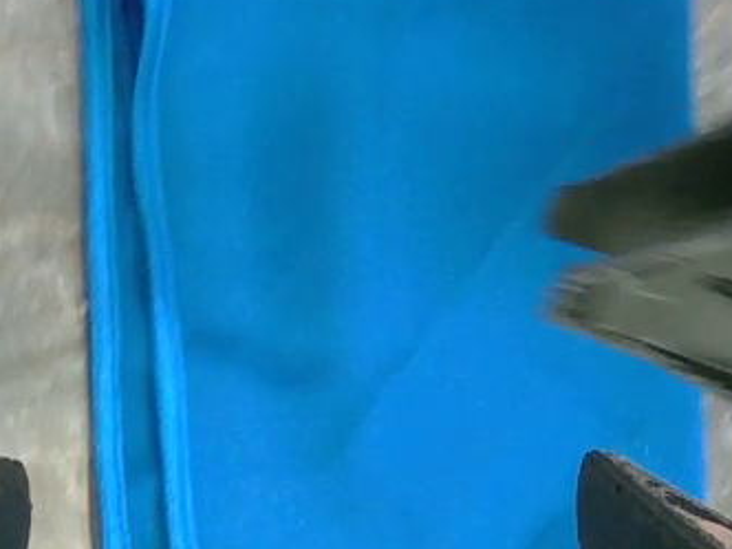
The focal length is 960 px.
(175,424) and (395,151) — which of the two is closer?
(175,424)

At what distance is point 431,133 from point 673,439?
16.9 centimetres

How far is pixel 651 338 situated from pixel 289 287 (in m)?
0.131

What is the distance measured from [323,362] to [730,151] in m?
0.142

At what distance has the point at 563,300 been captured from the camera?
229 millimetres

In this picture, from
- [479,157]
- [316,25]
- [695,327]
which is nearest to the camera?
[695,327]

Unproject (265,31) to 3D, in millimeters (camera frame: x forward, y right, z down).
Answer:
(317, -33, -78)

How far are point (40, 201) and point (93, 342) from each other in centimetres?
4.5

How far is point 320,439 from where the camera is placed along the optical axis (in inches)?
12.67

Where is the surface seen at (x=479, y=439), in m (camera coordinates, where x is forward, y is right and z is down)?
(0.354, 0.042, 0.062)

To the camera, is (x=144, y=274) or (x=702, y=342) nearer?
(x=702, y=342)

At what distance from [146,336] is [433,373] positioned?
0.108 meters

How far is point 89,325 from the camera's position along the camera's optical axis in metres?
0.286

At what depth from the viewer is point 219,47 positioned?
12.15 inches

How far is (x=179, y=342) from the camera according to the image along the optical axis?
0.298 m

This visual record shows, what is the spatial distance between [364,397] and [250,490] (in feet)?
0.171

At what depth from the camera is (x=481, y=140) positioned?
14.22 inches

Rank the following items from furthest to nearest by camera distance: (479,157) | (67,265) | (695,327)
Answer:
(479,157) → (67,265) → (695,327)

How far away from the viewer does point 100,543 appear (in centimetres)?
28.4

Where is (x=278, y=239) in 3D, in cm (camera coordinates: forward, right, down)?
(31.8, -2.9, -1.1)

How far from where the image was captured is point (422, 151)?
0.347m

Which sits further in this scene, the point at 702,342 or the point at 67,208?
the point at 67,208

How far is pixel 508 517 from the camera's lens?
1.177 feet
